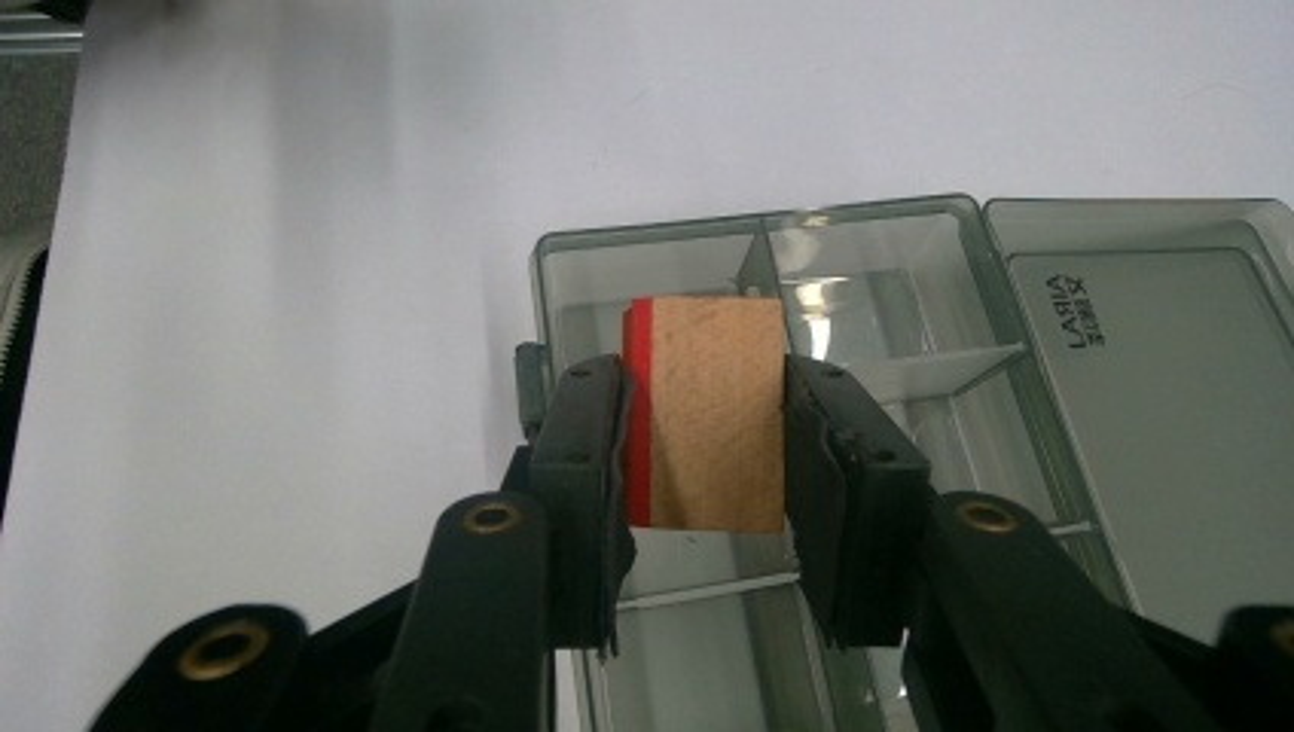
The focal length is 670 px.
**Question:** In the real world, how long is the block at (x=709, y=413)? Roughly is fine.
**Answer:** 3 cm.

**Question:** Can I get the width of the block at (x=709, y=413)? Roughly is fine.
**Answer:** 2 cm.

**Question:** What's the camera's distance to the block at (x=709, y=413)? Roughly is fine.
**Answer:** 8 cm.

